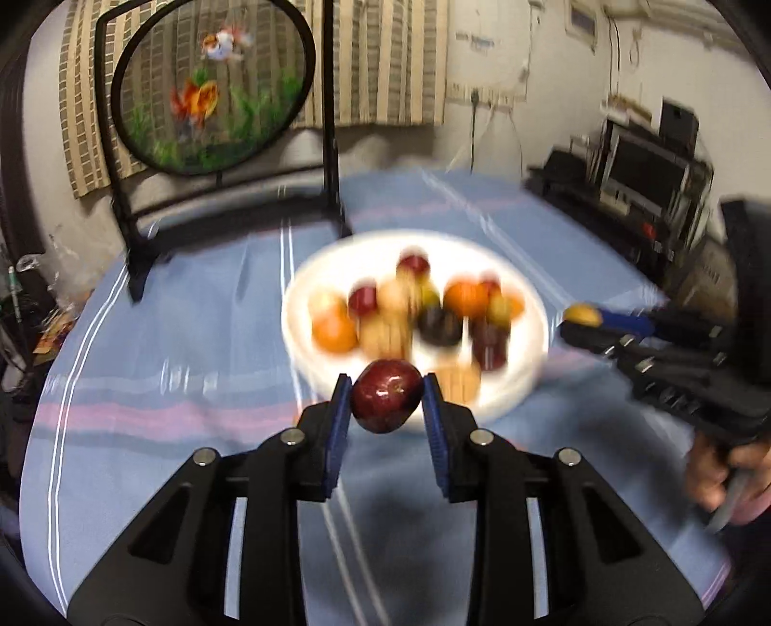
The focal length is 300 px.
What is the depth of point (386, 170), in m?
1.08
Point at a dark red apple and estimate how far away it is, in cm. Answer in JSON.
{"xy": [386, 402], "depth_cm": 10.5}
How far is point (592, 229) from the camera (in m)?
0.92
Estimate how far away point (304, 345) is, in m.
0.24
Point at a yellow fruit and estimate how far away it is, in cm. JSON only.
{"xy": [583, 316], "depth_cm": 16.0}
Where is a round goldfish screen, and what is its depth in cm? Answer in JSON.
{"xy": [212, 86], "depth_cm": 26.4}
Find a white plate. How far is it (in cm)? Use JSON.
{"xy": [531, 308], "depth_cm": 28.4}
